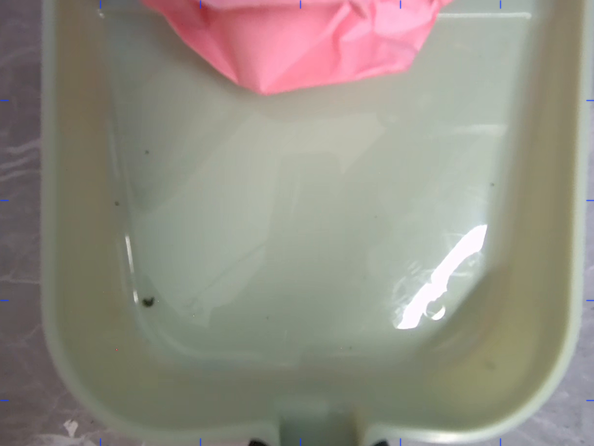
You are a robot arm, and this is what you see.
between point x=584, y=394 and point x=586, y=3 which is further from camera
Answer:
Point x=584, y=394.
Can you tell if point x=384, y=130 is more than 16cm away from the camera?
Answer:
No.
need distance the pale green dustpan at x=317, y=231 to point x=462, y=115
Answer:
4.9cm.
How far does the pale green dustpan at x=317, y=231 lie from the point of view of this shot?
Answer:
9.5cm.
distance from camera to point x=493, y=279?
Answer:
9.3cm.
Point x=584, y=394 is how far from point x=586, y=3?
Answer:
11.6cm.
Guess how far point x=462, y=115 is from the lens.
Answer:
8.7cm.
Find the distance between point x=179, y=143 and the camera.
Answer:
9.4cm.
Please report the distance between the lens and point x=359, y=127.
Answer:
8.7cm.
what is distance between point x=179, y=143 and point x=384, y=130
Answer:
5.6cm.
